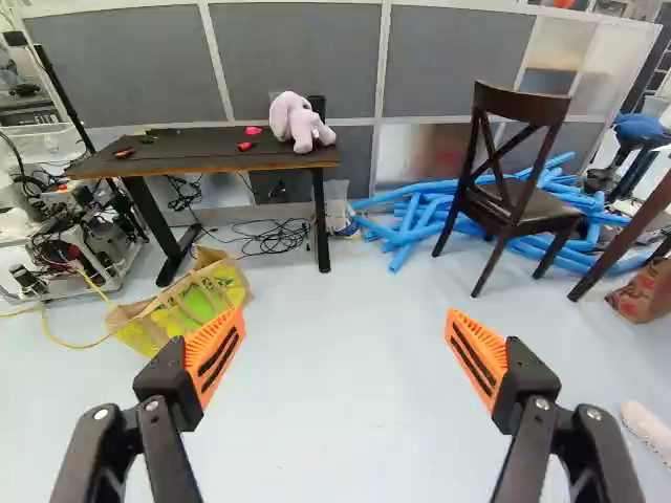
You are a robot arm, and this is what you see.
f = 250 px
Give a pixel on the table, and its distance along the optical axis in millimetres.
Answer: (x=210, y=160), 1004 mm
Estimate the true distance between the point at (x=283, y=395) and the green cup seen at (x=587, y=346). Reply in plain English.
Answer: I can't spot any green cup.
what depth is the point at (x=177, y=462) at
Reply in plain English.
Answer: The point at (x=177, y=462) sits about 85 mm away.
Point to a yellow bag, then give the depth in millimetres.
Answer: (x=200, y=302), 1056 mm
